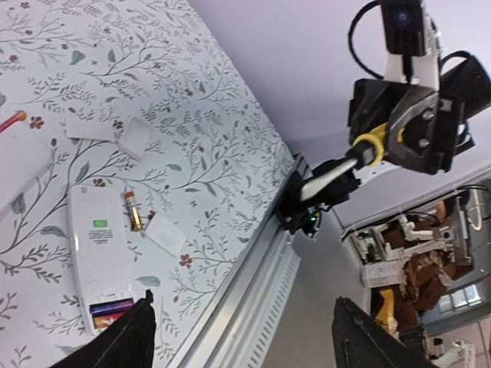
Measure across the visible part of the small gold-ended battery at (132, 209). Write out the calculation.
Actual size ≈ 4.3 cm
Edges: (128, 191), (138, 231)
Size in pixels = sqrt((138 - 128)^2 + (231 - 191)^2) = 41 px
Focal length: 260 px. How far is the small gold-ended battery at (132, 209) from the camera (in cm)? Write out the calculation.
Distance from the camera = focal length * actual size / size in pixels = 260 * 4.3 / 41 = 27.3 cm
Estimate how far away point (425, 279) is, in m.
3.28
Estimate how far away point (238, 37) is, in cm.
66.5
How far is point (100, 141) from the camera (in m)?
0.26
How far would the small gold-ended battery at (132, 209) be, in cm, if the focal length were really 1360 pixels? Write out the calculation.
Distance from the camera = focal length * actual size / size in pixels = 1360 * 4.3 / 41 = 142.6 cm
